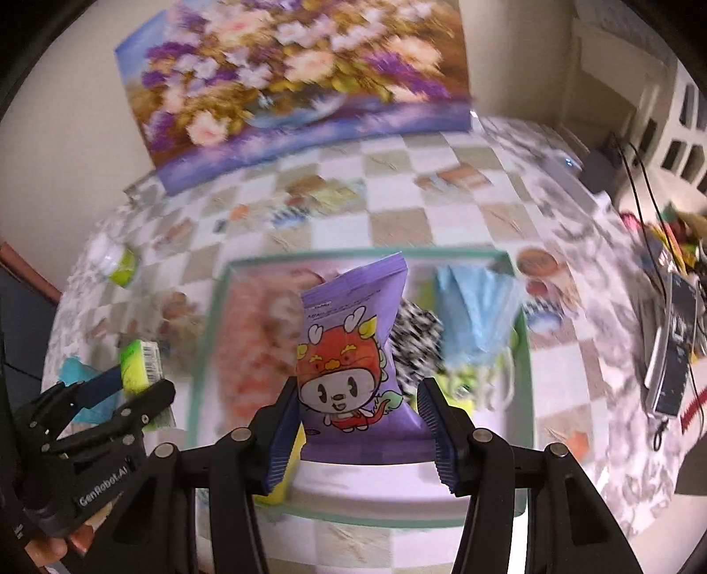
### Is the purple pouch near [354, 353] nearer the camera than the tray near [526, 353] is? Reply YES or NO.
YES

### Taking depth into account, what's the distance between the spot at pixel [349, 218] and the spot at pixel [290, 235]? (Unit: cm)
about 7.3 cm

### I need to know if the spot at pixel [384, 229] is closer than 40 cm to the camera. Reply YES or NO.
YES

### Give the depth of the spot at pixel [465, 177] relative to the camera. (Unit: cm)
about 30.4 cm

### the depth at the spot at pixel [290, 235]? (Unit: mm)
about 307 mm

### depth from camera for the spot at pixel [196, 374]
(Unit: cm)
about 25.3 cm

